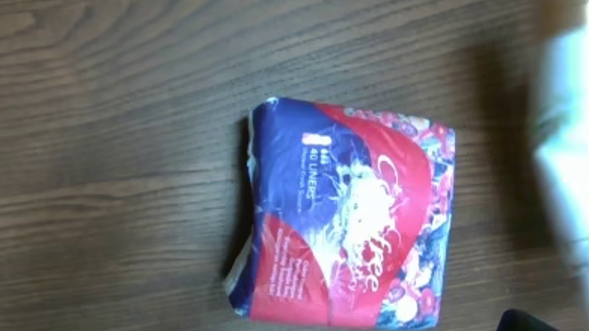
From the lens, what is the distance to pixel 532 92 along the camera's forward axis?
0.330 meters

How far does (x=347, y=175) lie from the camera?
0.951ft

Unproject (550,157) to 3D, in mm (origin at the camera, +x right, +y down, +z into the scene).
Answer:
(155, -5, 321)

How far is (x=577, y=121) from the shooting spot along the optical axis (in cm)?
31.0

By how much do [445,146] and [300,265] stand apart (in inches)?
4.55

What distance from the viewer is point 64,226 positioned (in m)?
0.311

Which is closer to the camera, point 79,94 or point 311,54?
point 79,94

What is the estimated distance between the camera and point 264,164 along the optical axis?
28.9 cm

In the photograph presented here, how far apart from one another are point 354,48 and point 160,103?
0.475 ft

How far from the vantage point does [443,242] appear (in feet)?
1.010

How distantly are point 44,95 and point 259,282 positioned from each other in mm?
191

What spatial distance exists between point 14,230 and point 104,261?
6.3cm

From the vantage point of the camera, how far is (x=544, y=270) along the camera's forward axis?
1.250ft

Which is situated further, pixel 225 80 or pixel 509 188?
pixel 509 188

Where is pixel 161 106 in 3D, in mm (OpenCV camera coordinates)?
(-92, -41, 330)

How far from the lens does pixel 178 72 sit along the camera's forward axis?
33.4 cm

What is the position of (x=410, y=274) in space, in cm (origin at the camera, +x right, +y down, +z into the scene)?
(6.7, 6.4, 29.8)

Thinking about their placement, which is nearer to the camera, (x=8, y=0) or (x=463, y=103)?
(x=8, y=0)

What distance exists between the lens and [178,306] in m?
0.324

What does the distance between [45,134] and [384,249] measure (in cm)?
23.1

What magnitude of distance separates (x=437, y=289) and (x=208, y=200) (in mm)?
155
